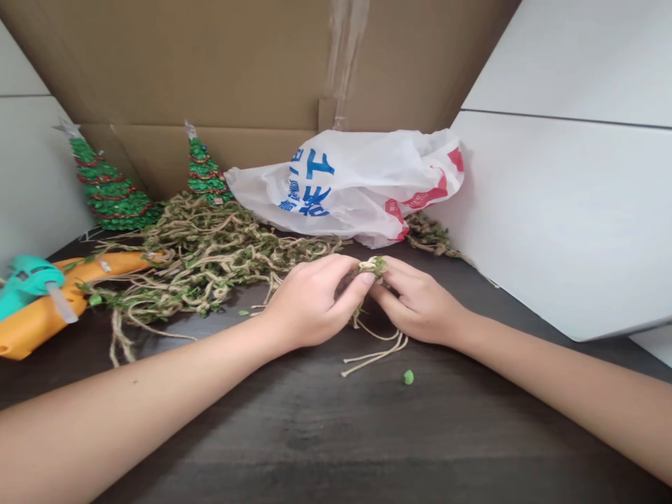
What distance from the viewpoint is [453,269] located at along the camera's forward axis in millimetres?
372

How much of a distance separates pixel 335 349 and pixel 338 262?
4.57 inches

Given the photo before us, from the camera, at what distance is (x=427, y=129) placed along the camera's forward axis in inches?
16.37

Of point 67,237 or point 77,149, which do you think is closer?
point 77,149

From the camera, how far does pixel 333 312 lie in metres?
0.192

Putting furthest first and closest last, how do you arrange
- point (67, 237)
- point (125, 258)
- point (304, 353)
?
point (67, 237) > point (125, 258) > point (304, 353)

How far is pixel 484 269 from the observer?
371 millimetres

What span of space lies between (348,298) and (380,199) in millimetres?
221

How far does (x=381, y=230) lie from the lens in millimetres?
341

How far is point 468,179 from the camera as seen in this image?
0.361 metres

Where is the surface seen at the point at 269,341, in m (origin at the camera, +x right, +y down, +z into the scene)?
(-0.055, 0.098, 0.176)

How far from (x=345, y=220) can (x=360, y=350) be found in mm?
227

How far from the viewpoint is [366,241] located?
1.251ft

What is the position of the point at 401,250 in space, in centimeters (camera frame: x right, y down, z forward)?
(10.7, -0.4, 39.6)

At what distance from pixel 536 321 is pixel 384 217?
24.2cm

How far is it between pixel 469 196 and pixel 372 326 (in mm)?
288

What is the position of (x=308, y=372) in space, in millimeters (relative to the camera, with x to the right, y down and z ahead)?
(-26, 146, 201)

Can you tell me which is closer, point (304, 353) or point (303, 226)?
point (304, 353)

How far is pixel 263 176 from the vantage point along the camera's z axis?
27.4 cm

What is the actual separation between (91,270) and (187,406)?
23.8cm

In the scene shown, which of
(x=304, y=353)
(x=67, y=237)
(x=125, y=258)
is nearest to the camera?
(x=304, y=353)

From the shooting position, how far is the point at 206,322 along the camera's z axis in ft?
0.736
